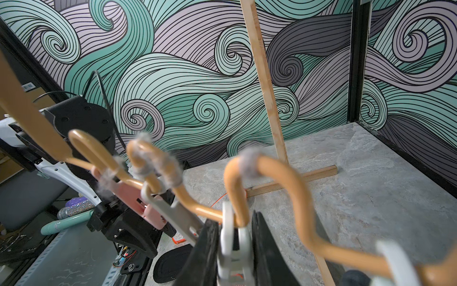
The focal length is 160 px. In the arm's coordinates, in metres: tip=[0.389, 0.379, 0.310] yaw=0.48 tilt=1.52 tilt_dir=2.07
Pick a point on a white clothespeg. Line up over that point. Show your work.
White clothespeg: at (245, 242)
Spot straight below the gripper: (233, 233)
Offset right in the image ≈ 0.010 m
Offset up in the image ≈ -0.014 m
Image right, in the arm's axes = (cos(yaw), sin(yaw)) = (cos(0.48), sin(0.48)) = (0.887, 0.462)
Image up, in the arm's axes = (-sin(yaw), cos(yaw)) = (-0.462, 0.887)
Move = offset right × image right + offset up × image up = 0.010 × (0.887, 0.462) + (-0.014) × (-0.462, 0.887) = (0.015, -0.008) m
Target = tip + move = (0.389, 0.379) + (0.015, -0.008) = (0.404, 0.371) m
Distance to move = √(0.015² + (-0.008)²) = 0.017 m
Lined up to begin with (within 0.02 m)? 0.017 < 0.02, so yes
